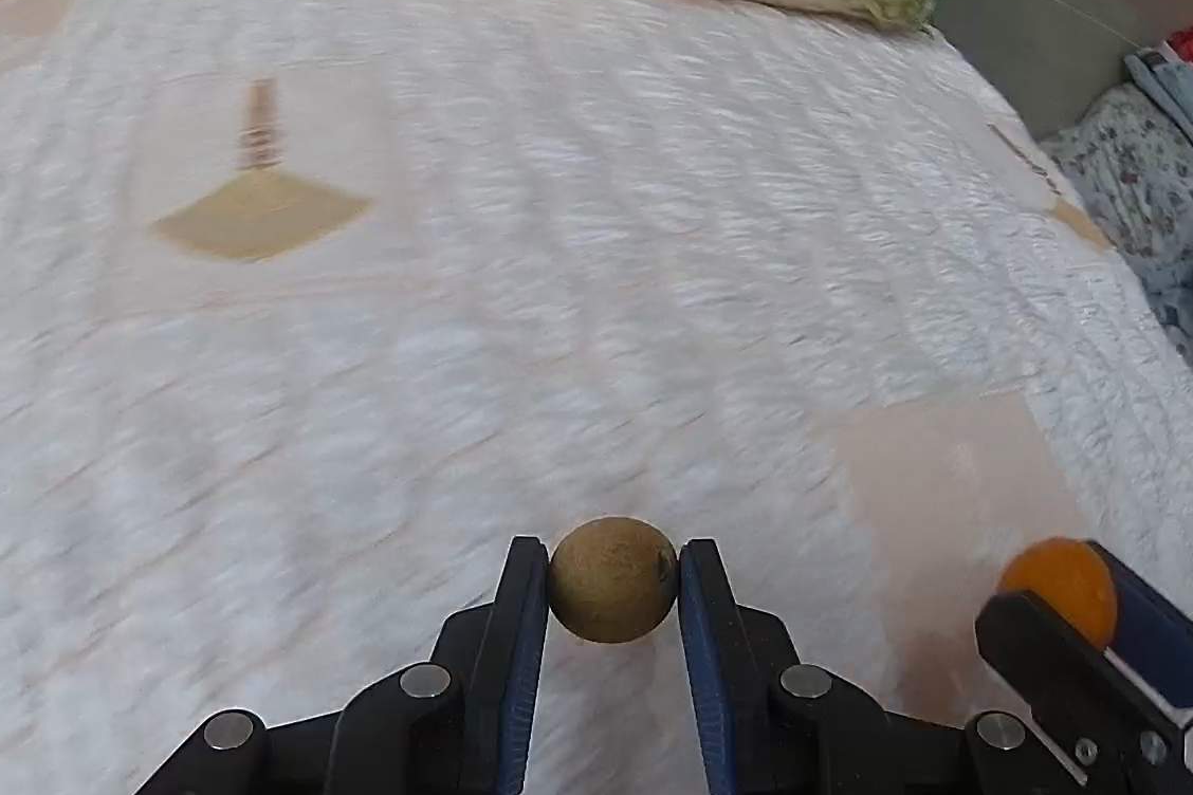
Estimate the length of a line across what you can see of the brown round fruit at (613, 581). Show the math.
Actual size ≈ 2.3 cm
Opposite edges: (613, 517), (613, 643)
Size in pixels = 643 - 517 = 126 px
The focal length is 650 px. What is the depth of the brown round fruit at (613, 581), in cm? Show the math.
Distance from the camera = focal length × actual size / size in pixels = 650 × 2.3 / 126 = 11.9 cm
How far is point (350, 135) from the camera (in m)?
0.206
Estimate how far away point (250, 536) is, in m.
0.135
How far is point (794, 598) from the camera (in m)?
0.154
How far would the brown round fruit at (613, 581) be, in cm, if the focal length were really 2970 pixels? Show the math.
Distance from the camera = focal length × actual size / size in pixels = 2970 × 2.3 / 126 = 54.2 cm
